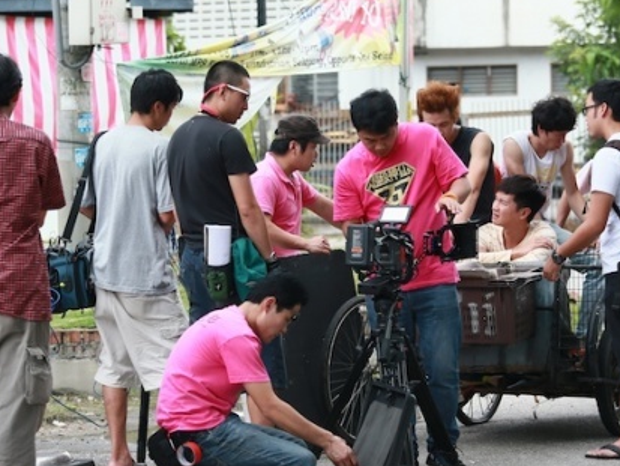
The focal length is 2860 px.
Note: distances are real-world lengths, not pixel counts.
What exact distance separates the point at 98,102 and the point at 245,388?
18.4 meters

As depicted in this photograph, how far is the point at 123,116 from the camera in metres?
27.3

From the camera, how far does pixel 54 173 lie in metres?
12.0

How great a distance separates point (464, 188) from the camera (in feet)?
47.6

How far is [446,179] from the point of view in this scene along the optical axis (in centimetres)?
1427

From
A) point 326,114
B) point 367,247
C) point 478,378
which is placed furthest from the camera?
point 326,114

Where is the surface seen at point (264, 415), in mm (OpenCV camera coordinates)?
(-196, 792, 12397)

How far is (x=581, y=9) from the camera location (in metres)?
50.5

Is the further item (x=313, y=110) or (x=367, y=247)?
(x=313, y=110)

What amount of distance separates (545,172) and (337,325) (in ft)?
9.70

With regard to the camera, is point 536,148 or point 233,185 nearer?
point 233,185

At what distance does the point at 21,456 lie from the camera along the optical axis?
11661mm

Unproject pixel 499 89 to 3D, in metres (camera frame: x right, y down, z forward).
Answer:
(3.60, -2.73, 54.50)

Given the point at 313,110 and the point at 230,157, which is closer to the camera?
the point at 230,157

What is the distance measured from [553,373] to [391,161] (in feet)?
6.05

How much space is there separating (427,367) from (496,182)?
3.32 metres

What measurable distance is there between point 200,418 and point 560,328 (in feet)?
12.2

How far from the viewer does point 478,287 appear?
49.9 ft

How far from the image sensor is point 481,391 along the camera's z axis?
1602 cm

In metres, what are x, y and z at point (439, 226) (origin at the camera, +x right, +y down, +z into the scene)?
(0.65, -0.03, 14.32)

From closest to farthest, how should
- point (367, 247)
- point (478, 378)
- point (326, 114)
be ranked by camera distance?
1. point (367, 247)
2. point (478, 378)
3. point (326, 114)

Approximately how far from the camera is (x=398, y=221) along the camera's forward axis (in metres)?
13.2

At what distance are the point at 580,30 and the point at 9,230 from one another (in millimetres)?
37303
